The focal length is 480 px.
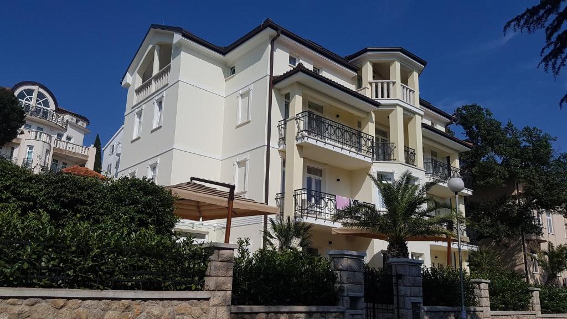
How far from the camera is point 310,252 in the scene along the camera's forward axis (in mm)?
21266

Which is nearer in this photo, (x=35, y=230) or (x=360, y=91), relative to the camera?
(x=35, y=230)

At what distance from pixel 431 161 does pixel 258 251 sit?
18755 mm

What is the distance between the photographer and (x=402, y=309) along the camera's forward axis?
13.0m

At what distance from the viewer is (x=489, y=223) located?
31250 millimetres

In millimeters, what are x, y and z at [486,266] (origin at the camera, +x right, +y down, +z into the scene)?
(11276, 5954, 26797)

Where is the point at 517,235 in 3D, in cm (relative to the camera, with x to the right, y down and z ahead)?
(1592, 518, 3281)

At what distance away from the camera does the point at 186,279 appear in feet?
30.1

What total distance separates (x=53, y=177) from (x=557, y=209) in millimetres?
31258

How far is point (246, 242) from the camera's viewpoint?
441 inches

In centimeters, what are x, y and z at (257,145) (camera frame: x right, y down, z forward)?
(-112, -61, 2089)

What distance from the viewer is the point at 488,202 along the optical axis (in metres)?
32.0

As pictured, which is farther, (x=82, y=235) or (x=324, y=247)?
(x=324, y=247)

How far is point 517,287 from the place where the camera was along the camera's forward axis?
18812 mm

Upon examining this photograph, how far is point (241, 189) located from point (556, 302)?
1497cm

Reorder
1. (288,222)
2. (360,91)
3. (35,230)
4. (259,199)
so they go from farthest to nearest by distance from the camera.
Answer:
(360,91), (259,199), (288,222), (35,230)

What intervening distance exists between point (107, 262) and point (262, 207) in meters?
6.01

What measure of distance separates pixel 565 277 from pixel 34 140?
46.1 metres

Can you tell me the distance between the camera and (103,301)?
7.88 meters

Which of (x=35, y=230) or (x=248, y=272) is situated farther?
(x=248, y=272)

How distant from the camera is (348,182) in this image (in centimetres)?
2416

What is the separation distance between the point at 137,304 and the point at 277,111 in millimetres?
14322

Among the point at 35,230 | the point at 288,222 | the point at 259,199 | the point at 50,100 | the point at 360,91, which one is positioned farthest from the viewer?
the point at 50,100
